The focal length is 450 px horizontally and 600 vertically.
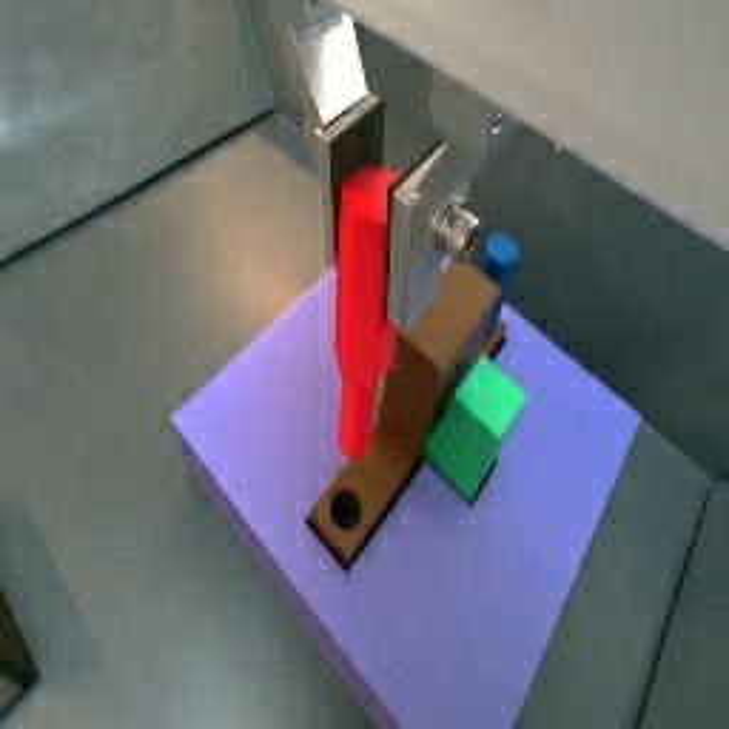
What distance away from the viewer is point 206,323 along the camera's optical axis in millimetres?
387

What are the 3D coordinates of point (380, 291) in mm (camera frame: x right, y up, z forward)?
(8, 18, 148)

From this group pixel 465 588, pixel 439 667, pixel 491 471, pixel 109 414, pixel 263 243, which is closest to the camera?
pixel 439 667

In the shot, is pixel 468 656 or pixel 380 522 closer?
pixel 468 656

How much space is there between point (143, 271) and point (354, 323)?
321mm

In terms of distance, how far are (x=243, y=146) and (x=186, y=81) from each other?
0.252 ft

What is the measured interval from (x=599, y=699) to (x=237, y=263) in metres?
0.382

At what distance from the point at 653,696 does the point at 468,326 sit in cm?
21.7

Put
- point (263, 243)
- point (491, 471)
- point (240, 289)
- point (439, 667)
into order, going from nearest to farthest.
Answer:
point (439, 667) < point (491, 471) < point (240, 289) < point (263, 243)

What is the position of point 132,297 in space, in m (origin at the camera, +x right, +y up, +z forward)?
(-0.199, 0.044, 0.393)

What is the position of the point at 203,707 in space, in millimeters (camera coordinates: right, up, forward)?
(-89, -150, 256)

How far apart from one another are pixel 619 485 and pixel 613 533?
0.035 metres

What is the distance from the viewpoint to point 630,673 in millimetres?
287

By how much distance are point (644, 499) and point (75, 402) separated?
17.63 inches

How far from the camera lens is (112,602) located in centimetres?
27.8

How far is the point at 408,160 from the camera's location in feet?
1.517

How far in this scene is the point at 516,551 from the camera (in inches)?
10.30

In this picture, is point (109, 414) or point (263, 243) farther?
point (263, 243)

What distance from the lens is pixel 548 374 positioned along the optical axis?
326mm

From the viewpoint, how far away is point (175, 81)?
0.478 meters

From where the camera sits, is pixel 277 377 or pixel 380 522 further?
pixel 277 377

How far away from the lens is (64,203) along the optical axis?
41.7cm

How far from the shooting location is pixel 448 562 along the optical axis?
0.836ft
